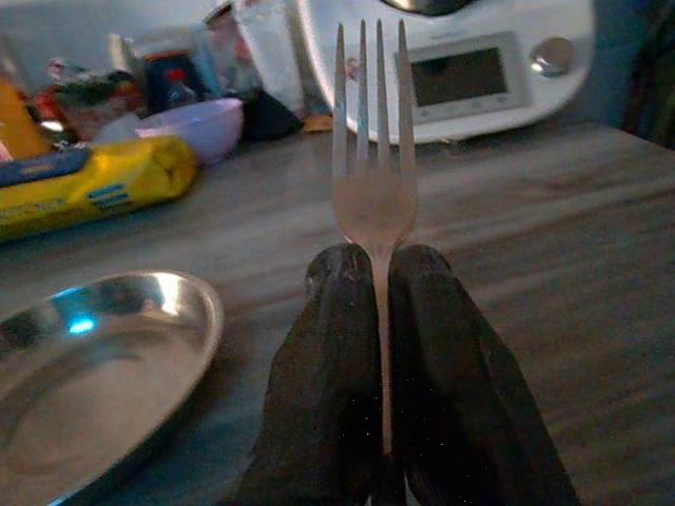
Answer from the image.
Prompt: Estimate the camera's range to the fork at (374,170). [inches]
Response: The fork at (374,170) sits about 4.9 in away.

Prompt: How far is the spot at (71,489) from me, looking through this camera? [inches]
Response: Estimated at 5.5 in.

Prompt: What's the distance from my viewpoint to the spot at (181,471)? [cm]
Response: 17.0 cm.

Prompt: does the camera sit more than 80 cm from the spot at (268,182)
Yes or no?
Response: no

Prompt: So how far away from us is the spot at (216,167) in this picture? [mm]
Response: 527 mm from the camera.

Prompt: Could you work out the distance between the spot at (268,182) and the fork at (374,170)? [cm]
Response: About 33.6 cm, straight-line.

